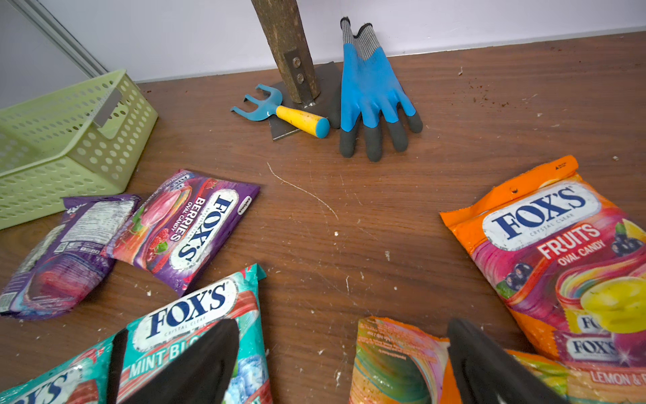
Which side of the image is free of the pale green basket at (72, 140), left or right?
Answer: Right.
Panning which way, left or right, would bring the pale green basket at (72, 140) through the centre of the view before it exits?
Answer: Left.
